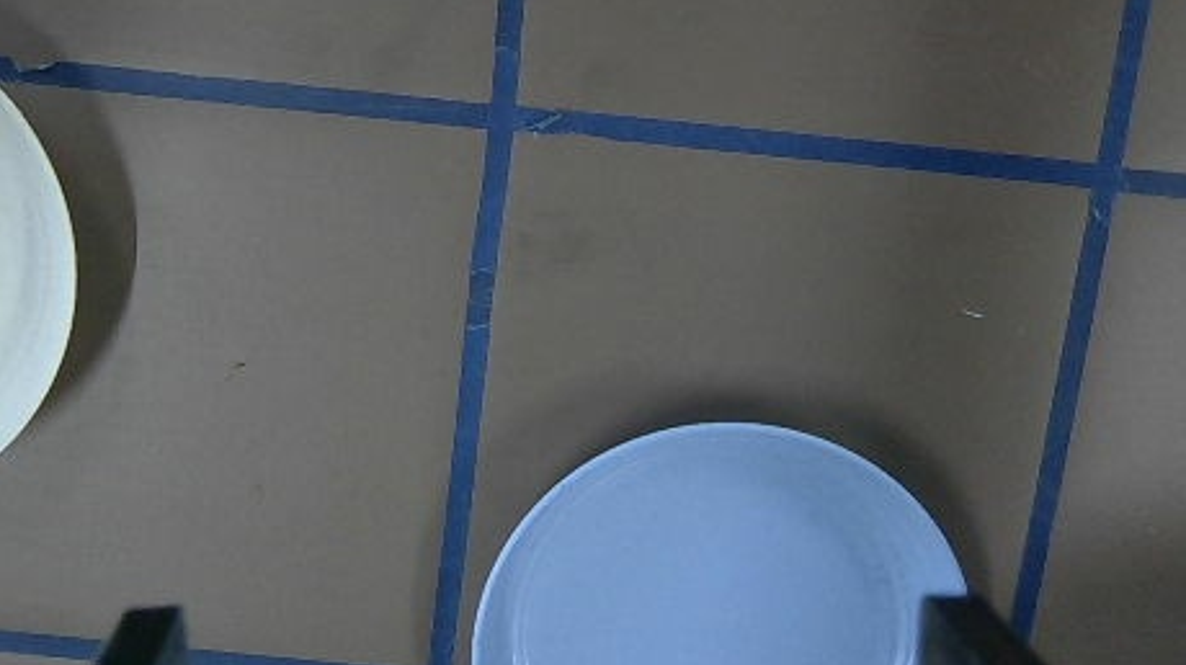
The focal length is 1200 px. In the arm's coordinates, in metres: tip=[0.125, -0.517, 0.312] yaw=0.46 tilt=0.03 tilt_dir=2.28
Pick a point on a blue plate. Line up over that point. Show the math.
Blue plate: pixel (699, 619)
Spot straight below the gripper: (494, 272)
Error right in the picture: about 0.081 m
Error up in the picture: about -0.149 m
Picture right, in the arm's axes = (cos(yaw), sin(yaw)) = (cos(0.46), sin(0.46)) = (0.896, 0.444)
Picture up, in the arm's axes = (-sin(yaw), cos(yaw)) = (-0.444, 0.896)
Move = error right * picture right + error up * picture up = 0.081 * (0.896, 0.444) + (-0.149) * (-0.444, 0.896) = (0.139, -0.098) m
Target = tip + move = (0.125, -0.517) + (0.139, -0.098) = (0.264, -0.615) m
Distance to move = sqrt(0.139^2 + (-0.098)^2) = 0.170 m
Lined up before the move (within 0.02 m)? 0.170 >= 0.02, so no
